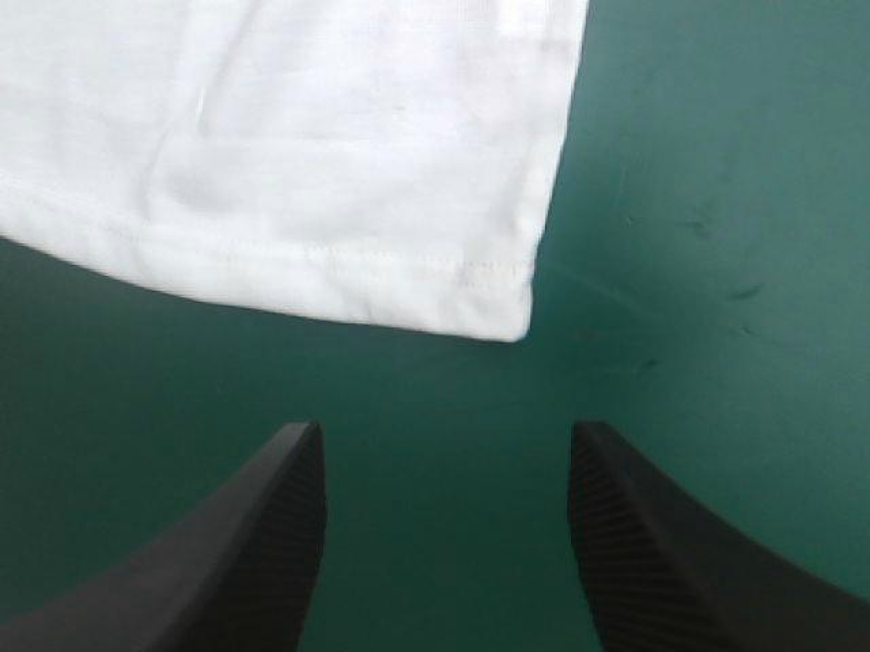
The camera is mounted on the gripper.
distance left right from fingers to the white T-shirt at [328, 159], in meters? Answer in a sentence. Measured sideways from the fingers, the position of the white T-shirt at [328, 159] is 0.03 meters left.
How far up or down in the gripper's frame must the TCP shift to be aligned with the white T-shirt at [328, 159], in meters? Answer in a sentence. The up/down move of the end effector in its own frame that lines it up with the white T-shirt at [328, 159] is 0.04 meters up.
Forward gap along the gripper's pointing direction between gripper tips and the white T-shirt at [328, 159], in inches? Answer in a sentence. The fingertips would come level with the white T-shirt at [328, 159] after a forward move of 4 inches.
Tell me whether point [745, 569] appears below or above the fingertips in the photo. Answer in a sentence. Point [745, 569] appears below the fingertips in the photo.
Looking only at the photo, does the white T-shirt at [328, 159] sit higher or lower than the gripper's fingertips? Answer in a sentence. The white T-shirt at [328, 159] is higher in the photo.
